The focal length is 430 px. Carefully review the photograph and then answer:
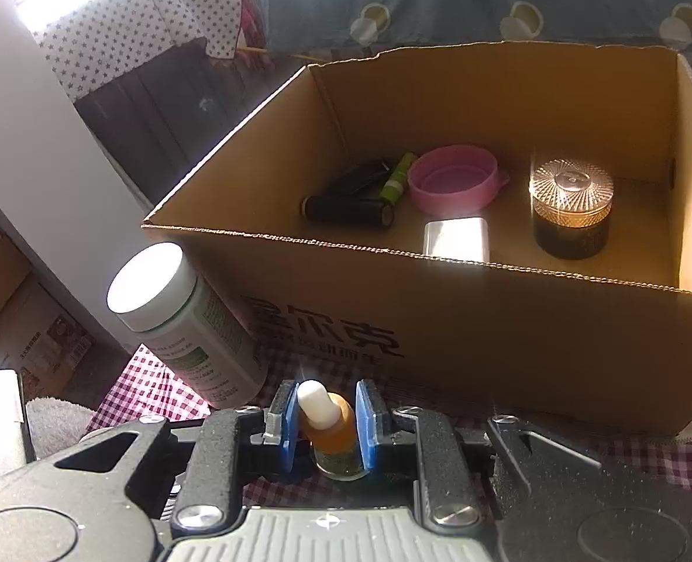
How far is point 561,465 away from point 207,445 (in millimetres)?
65

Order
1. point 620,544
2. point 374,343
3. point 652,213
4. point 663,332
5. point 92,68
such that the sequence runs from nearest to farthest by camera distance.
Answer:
point 620,544
point 663,332
point 374,343
point 652,213
point 92,68

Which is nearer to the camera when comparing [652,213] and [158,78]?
[652,213]

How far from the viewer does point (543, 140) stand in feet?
0.969

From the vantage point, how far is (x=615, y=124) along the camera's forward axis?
0.253m

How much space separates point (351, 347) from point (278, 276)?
0.058 metres

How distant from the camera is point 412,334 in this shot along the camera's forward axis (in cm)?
19.0

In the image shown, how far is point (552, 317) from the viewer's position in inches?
5.40

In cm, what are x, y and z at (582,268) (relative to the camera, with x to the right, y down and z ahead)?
(14.8, -0.8, 24.4)

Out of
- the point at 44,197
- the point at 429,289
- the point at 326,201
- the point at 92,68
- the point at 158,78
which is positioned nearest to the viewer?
the point at 429,289

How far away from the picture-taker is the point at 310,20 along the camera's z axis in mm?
1461

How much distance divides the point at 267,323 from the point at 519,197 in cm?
20.2

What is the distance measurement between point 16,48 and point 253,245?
34.75 inches

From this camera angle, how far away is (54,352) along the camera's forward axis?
975 millimetres

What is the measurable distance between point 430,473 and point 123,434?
0.059 meters

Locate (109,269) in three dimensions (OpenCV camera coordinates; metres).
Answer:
(-0.548, -0.028, 0.913)

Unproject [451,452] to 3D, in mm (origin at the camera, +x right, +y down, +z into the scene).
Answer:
(20, 32, 76)

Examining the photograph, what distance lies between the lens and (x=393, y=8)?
4.311 ft

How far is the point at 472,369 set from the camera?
7.52 inches

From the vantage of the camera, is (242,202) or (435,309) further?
(242,202)

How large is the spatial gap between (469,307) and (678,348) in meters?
0.081

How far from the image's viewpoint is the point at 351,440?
12.4 centimetres

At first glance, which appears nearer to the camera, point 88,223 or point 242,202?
point 242,202
